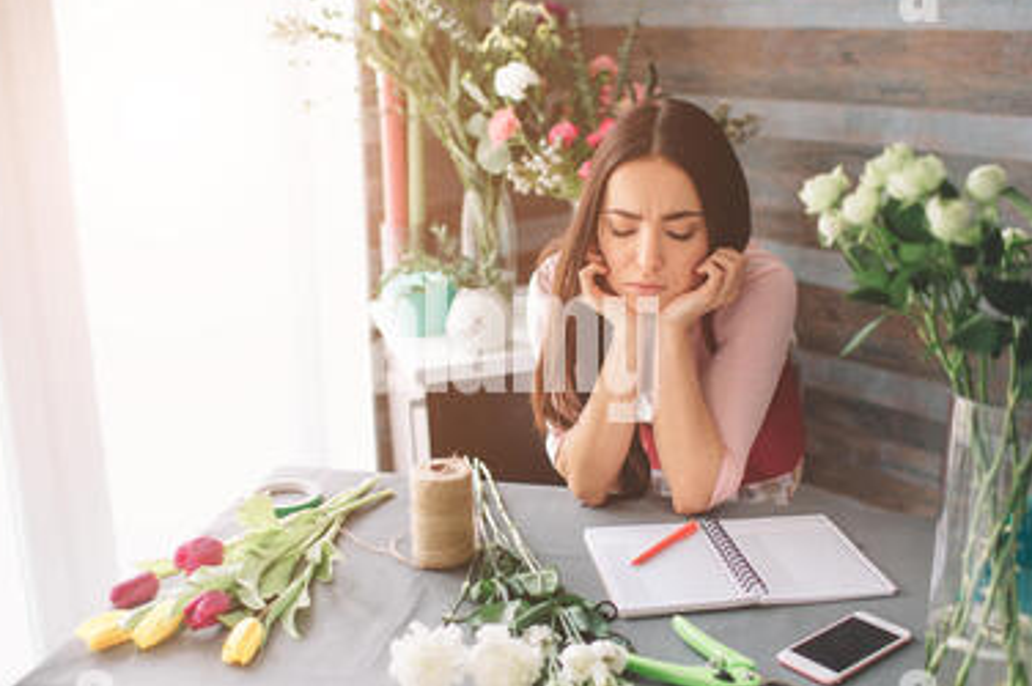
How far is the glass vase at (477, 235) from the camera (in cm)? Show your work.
Opposite edges: (508, 189), (508, 295)
Actual size parallel to the image plane ≈ 22.4 cm
Size in pixels = 295 − 189 = 106 px
Focal length ≈ 1040 px
Distance = focal length × actual size ÷ size in pixels = 1040 × 22.4 ÷ 106 = 219.8 cm
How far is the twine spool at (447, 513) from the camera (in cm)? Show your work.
Opposite edges: (444, 457), (443, 570)
Actual size parallel to the image plane ≈ 14.3 cm
Size in pixels = √((444 − 443)² + (570 − 457)²) = 113 px
Distance = focal length × actual size ÷ size in pixels = 1040 × 14.3 ÷ 113 = 131.6 cm
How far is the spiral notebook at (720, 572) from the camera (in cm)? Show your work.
Opposite edges: (597, 576), (865, 554)
Actual size parallel to the image plane ≈ 34.2 cm
Size in pixels = √((865 − 597)² + (576 − 554)²) = 269 px
Distance = focal length × actual size ÷ size in pixels = 1040 × 34.2 ÷ 269 = 132.2 cm
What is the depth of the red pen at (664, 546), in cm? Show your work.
Opposite edges: (629, 564), (699, 522)
Actual size parallel to the image plane ≈ 10.9 cm
Size in pixels = √((699 − 629)² + (564 − 522)²) = 82 px
Distance = focal length × actual size ÷ size in pixels = 1040 × 10.9 ÷ 82 = 138.2 cm
